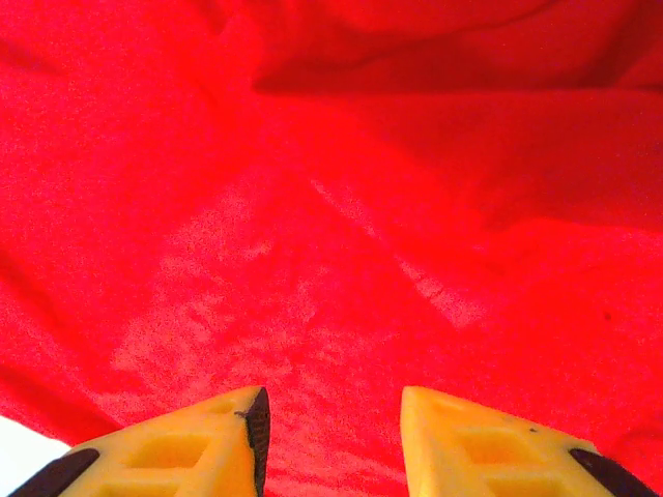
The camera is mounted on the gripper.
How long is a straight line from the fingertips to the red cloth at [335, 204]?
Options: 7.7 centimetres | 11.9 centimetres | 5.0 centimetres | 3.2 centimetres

7.7 centimetres

